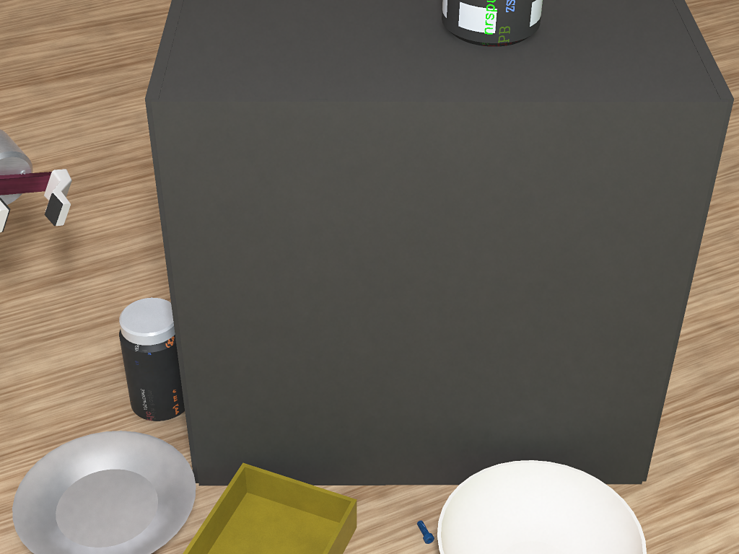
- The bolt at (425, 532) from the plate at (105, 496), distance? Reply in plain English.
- It's about 29.5 centimeters.
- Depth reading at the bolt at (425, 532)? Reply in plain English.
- Roughly 104.3 centimeters from the viewpoint.
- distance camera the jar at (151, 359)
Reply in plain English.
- Its depth is about 109.8 centimeters.
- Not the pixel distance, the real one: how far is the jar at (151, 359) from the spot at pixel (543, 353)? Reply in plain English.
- roughly 36.6 centimeters
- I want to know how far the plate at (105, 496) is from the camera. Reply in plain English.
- Approximately 107.6 centimeters.
